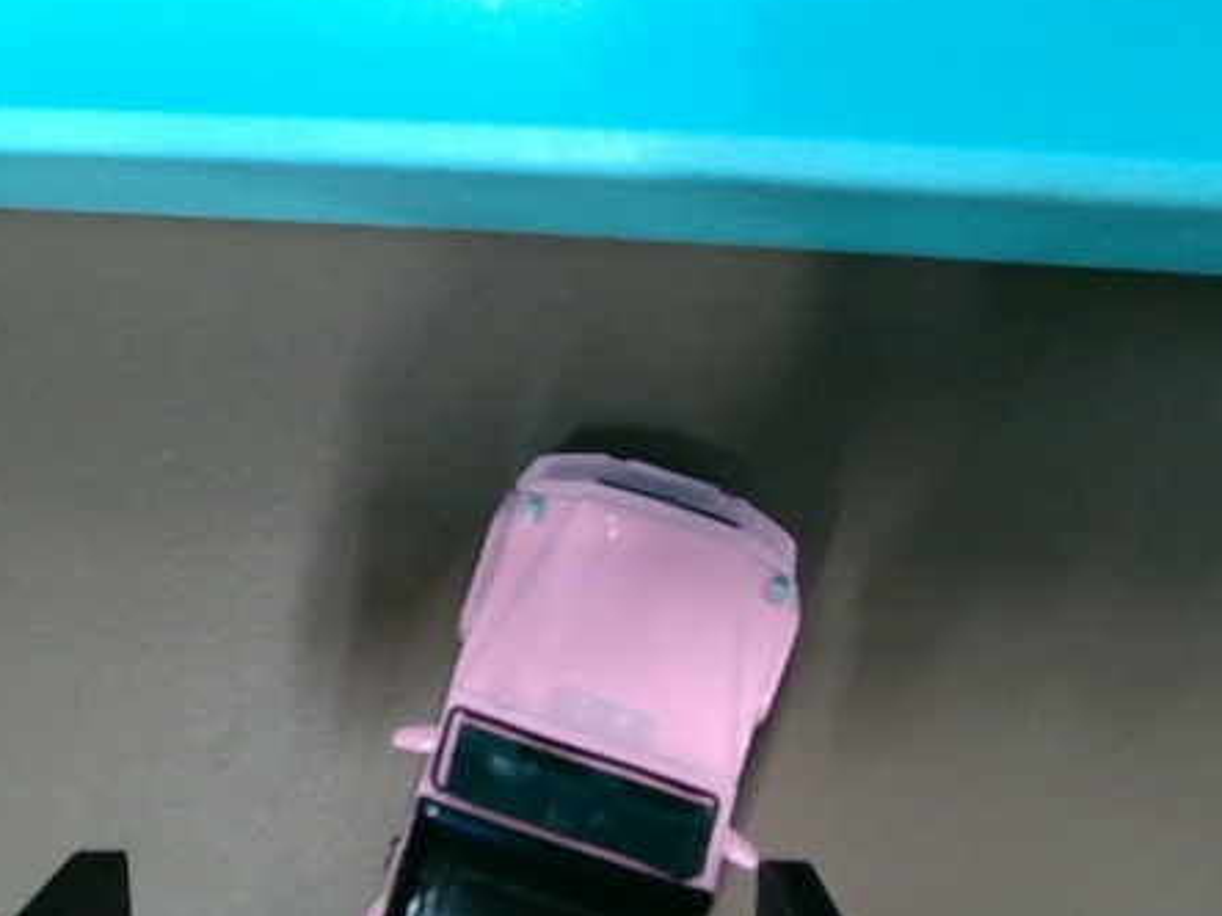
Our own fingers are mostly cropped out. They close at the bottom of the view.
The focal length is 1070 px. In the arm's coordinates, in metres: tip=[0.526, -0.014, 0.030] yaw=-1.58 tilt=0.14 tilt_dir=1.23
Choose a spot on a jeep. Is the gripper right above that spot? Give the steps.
Jeep: at (624, 627)
Where the gripper would land: (452, 881)
Error right in the picture ≈ 0.027 m
Error up in the picture ≈ 0.040 m
Picture right, in the arm's axes = (cos(yaw), sin(yaw)) = (cos(-1.58), sin(-1.58)) = (-0.009, -1.000)
Picture up, in the arm's axes = (-sin(yaw), cos(yaw)) = (1.000, -0.009)
Move = error right · picture right + error up · picture up = 0.027 · (-0.009, -1.000) + 0.040 · (1.000, -0.009) = (0.040, -0.027) m
Goal = tip + move = (0.526, -0.014) + (0.040, -0.027) = (0.566, -0.041) m
Length of the move = √(0.040² + (-0.027)²) = 0.048 m
Lined up (within 0.02 m)? 0.048 ≥ 0.02, so no
